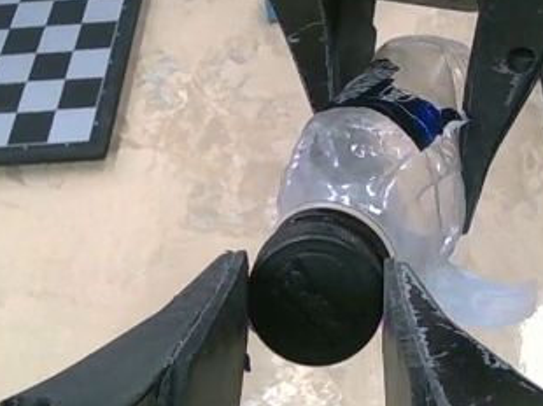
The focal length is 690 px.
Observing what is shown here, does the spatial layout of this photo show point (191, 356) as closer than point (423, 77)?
Yes

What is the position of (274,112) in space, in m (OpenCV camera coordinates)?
(0.003, -0.078, 0.593)

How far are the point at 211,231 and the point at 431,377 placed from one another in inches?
18.06

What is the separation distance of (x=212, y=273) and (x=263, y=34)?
540mm

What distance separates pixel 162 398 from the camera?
8.4 cm

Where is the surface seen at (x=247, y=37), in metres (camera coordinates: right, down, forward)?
(-0.022, -0.157, 0.647)

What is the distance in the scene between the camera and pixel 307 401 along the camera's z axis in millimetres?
457

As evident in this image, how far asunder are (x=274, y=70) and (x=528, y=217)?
0.261 meters

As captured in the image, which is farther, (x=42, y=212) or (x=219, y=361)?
(x=42, y=212)

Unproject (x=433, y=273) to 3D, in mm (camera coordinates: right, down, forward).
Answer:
(45, 20, 187)

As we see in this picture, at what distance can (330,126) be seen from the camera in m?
0.175

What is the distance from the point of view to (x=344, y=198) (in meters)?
0.162

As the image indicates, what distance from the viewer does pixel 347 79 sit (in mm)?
219

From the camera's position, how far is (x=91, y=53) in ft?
2.101

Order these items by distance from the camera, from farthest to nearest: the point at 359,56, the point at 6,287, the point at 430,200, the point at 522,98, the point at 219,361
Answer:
the point at 6,287
the point at 359,56
the point at 522,98
the point at 430,200
the point at 219,361

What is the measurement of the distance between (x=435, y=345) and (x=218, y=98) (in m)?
0.534

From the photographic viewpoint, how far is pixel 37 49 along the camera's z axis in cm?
65.5

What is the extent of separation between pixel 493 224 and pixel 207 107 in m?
0.266

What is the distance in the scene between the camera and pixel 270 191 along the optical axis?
55.0 centimetres

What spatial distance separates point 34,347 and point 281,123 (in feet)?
0.837

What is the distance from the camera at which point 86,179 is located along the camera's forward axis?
1.929ft

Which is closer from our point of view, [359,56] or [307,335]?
[307,335]

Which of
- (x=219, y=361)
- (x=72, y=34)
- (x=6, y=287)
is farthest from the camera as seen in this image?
(x=72, y=34)
